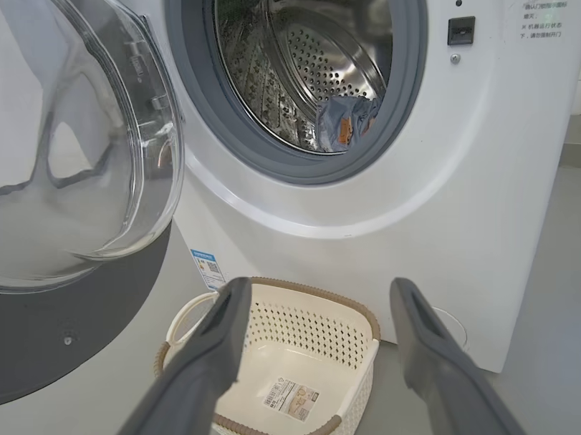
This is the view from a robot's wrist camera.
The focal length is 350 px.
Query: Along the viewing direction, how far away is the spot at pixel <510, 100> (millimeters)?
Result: 281
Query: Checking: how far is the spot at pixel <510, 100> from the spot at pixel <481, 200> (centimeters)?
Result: 9.8
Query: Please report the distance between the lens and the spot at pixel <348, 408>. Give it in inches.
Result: 13.8
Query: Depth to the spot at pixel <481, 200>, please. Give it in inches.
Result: 13.2
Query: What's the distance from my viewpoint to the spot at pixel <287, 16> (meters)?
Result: 0.661
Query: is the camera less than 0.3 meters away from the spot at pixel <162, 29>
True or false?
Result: false
